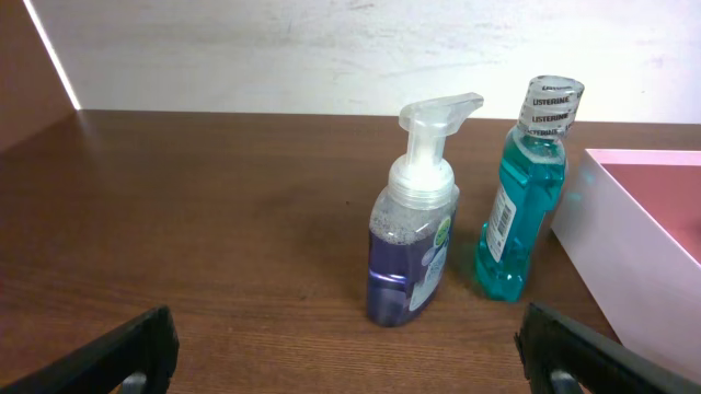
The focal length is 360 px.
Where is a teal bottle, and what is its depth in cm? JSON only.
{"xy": [533, 159], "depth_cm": 23.3}
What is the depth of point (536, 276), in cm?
31.4
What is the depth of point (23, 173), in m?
0.473
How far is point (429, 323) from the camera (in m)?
0.275
